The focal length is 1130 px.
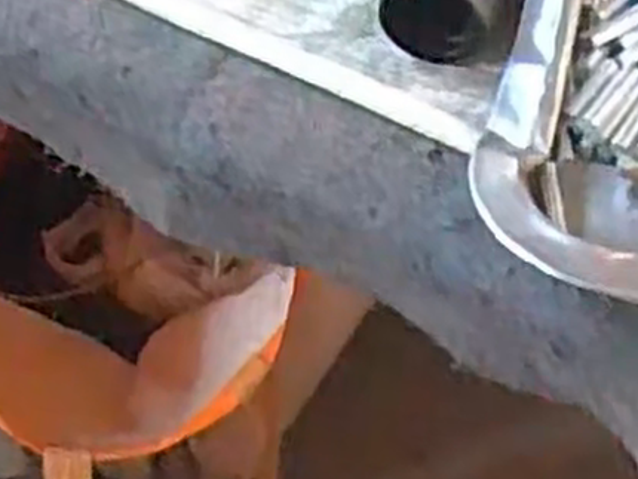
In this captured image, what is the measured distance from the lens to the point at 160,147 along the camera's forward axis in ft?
1.136

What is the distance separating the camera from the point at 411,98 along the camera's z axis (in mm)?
336

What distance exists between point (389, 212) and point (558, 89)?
59 mm

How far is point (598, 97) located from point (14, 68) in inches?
7.38

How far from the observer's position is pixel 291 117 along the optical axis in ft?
1.094

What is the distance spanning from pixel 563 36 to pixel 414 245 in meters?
0.074

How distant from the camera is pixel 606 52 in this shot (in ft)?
1.073

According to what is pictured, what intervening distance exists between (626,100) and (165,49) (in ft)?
0.461

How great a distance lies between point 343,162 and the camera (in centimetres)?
32.3

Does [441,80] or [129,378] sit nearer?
[441,80]

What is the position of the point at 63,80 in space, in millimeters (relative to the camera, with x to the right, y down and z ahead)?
(-82, -51, 357)

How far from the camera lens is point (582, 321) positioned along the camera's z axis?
0.297 meters

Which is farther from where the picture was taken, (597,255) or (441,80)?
(441,80)

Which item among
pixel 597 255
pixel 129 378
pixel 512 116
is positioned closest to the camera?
pixel 597 255

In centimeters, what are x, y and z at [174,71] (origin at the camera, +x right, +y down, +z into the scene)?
(-4.5, -5.2, 34.7)

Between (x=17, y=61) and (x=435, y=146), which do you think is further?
(x=17, y=61)

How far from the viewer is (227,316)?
0.672 meters

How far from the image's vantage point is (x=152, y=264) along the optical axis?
0.741 metres

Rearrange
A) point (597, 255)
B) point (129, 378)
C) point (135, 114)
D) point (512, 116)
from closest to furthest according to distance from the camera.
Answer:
1. point (597, 255)
2. point (512, 116)
3. point (135, 114)
4. point (129, 378)

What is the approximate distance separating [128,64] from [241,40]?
0.118 feet

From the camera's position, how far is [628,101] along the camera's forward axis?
1.041ft

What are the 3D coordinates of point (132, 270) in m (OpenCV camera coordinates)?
(-0.124, 0.021, 0.755)

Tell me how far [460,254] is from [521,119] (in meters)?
0.041
